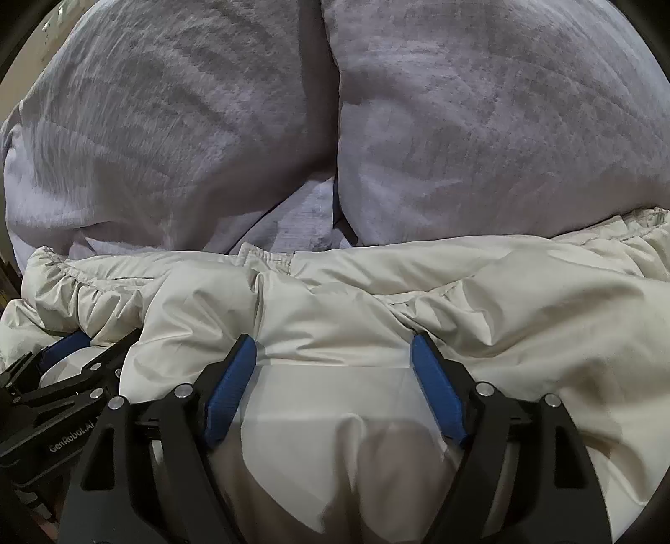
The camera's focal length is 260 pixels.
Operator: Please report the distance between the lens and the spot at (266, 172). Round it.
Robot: Roughly 18 cm.
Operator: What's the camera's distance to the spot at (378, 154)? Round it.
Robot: Roughly 15 cm.
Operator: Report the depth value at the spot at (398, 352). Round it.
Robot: Roughly 11 cm.
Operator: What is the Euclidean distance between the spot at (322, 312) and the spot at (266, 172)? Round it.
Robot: Roughly 12 cm.
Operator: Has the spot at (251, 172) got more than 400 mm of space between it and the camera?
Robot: No.
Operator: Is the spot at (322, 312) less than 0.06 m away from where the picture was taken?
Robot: No.
